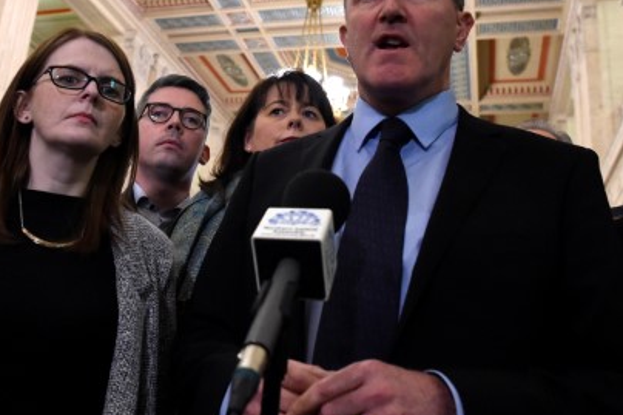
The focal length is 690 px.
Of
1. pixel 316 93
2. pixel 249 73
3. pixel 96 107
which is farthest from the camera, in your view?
pixel 249 73

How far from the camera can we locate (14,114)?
1.64 metres

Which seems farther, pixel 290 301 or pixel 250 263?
pixel 250 263

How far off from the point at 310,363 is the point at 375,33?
60cm

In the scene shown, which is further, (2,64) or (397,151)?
(2,64)

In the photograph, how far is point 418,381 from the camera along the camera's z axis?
944mm

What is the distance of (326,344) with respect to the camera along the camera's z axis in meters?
1.10

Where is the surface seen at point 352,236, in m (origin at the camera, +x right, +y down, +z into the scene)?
(0.06, 0.05, 1.15)

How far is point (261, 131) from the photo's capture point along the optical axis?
2518mm

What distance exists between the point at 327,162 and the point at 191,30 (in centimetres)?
1055

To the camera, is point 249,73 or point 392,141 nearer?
point 392,141

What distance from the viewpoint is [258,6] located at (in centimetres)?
1043

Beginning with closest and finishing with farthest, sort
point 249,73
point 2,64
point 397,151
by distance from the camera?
point 397,151 < point 2,64 < point 249,73

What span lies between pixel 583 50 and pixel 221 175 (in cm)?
809

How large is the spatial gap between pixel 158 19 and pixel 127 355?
10.4 metres

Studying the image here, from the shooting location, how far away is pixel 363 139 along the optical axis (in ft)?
4.29

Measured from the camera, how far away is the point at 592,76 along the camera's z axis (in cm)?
882

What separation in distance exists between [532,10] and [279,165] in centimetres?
965

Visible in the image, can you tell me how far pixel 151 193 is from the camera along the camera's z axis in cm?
270

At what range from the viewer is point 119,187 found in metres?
1.65

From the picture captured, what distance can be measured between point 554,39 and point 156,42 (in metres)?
6.44

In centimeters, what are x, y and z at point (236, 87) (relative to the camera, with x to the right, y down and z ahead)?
(-152, -244, 1375)

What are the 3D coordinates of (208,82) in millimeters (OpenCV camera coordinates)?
(-2050, -2494, 13500)
